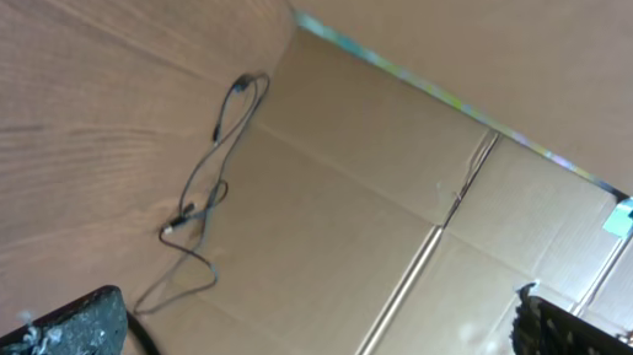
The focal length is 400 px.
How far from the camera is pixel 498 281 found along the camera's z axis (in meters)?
0.779

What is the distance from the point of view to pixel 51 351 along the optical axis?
71 millimetres

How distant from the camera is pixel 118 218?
0.516 meters

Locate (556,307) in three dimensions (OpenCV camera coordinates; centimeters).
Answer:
(4.9, 2.7, 8.1)

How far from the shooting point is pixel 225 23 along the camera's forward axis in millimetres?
513

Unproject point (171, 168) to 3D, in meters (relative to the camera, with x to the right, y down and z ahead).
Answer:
(-0.213, -0.013, 0.590)

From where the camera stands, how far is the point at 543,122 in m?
0.564

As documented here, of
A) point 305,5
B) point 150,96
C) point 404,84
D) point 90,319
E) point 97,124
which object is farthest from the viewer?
point 404,84

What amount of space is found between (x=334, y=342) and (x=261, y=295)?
18.1 centimetres

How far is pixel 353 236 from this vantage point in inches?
31.84

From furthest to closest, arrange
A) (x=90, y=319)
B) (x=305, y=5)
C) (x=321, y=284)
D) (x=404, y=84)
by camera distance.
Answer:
(x=321, y=284), (x=404, y=84), (x=305, y=5), (x=90, y=319)

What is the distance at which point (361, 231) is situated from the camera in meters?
0.805

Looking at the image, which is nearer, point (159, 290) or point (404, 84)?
point (404, 84)

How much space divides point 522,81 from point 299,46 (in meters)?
0.460

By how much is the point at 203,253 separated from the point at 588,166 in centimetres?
74.6

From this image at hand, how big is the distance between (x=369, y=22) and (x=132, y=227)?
1.456 feet

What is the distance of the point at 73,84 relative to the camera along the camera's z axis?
33.1cm

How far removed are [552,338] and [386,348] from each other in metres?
0.812

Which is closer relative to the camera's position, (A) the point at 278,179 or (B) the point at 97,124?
(B) the point at 97,124

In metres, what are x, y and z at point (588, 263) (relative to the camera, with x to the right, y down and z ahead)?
(0.523, 0.165, 0.755)

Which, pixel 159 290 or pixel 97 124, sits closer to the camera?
pixel 97 124

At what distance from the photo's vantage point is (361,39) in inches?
26.52

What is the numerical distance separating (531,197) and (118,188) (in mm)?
707
